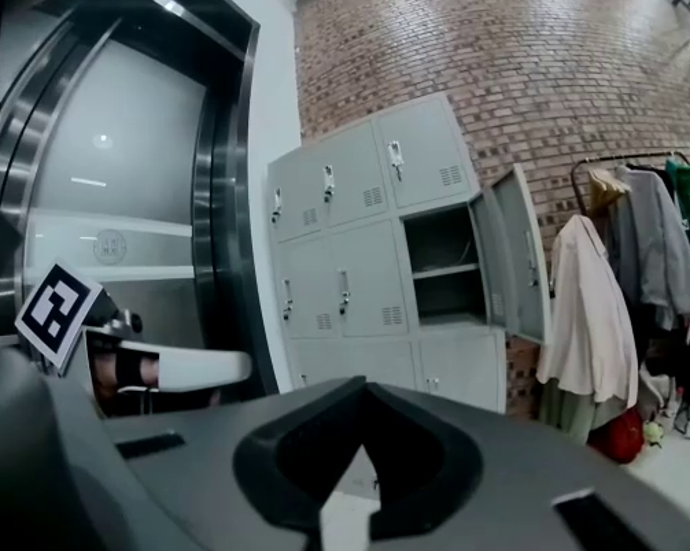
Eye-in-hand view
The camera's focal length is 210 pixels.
### what's the real distance the steel-framed doorway at pixel <222, 195> to the spot at <183, 207>
In cm, please. Reply in plain English.
About 20 centimetres apart.

### Quick one: depth of the steel-framed doorway at pixel <222, 195>? In cm, please. Reply in plain English.
The steel-framed doorway at pixel <222, 195> sits about 87 centimetres away.

### I need to know which is nearer the camera, the spot at <280, 193> or the spot at <294, 143>. Reply in plain English.
It looks like the spot at <280, 193> is nearer.

### Tell me how far it is between the spot at <294, 143> and the spot at <419, 304>. In cm, please. Reply in plain English.
Best guess: 137 centimetres.

### What's the depth of the spot at <207, 102> in this frame? In cm, please. Reply in plain English.
About 88 centimetres from the camera.

